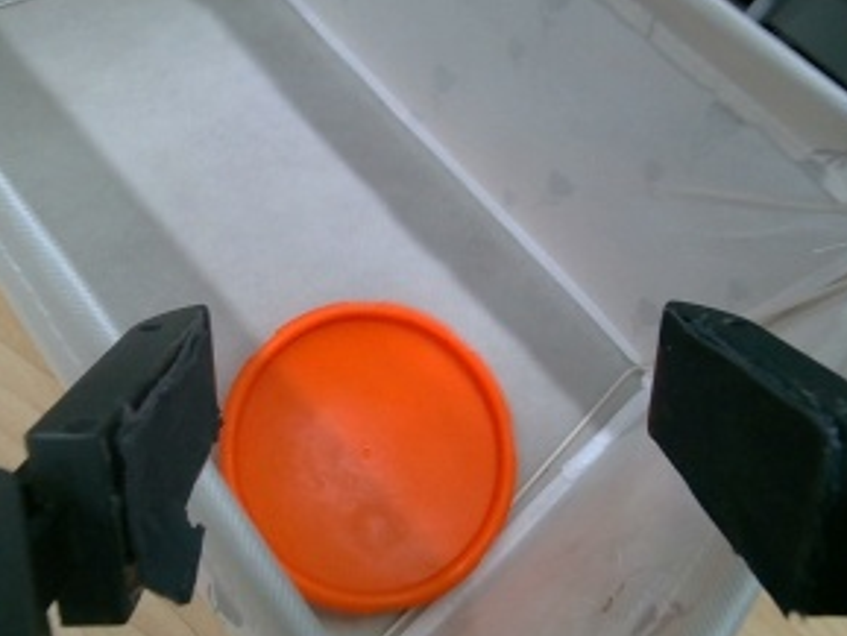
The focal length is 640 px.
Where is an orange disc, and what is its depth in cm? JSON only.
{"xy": [370, 452], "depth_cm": 32.4}
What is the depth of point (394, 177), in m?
0.414
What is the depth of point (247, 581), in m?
0.122
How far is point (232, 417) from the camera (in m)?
0.312
